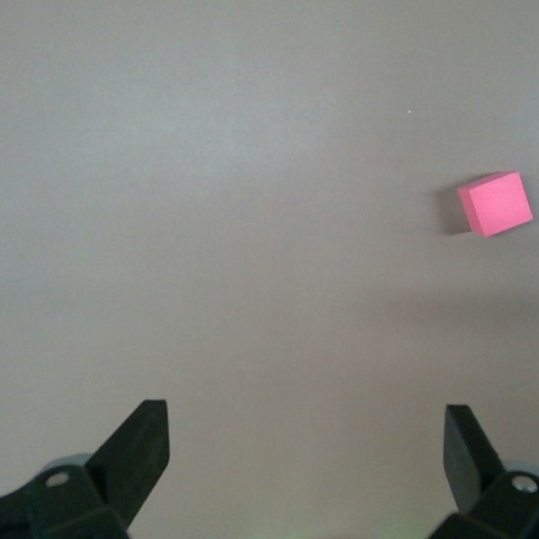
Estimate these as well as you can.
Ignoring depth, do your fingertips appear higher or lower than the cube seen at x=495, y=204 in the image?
lower
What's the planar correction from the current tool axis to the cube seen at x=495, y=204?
193 mm to the right, 84 mm up
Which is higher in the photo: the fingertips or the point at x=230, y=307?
the point at x=230, y=307
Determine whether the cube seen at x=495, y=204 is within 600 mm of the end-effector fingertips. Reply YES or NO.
YES
